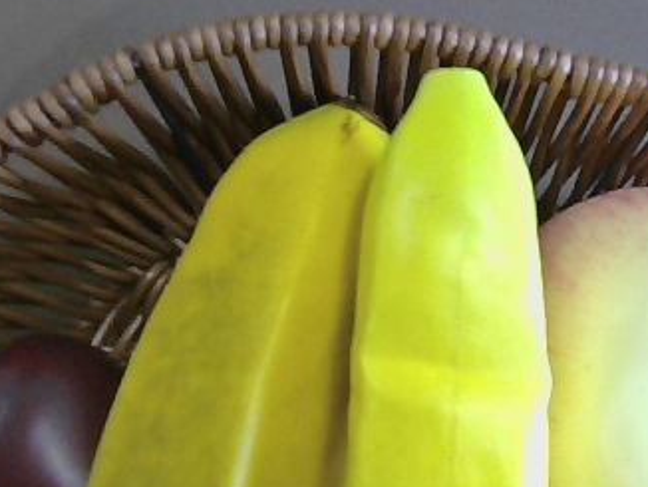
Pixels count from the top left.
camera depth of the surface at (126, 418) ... 17 cm.
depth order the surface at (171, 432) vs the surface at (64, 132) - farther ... The surface at (64, 132).
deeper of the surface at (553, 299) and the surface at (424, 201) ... The surface at (553, 299).
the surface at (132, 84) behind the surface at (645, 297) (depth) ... 3 cm.
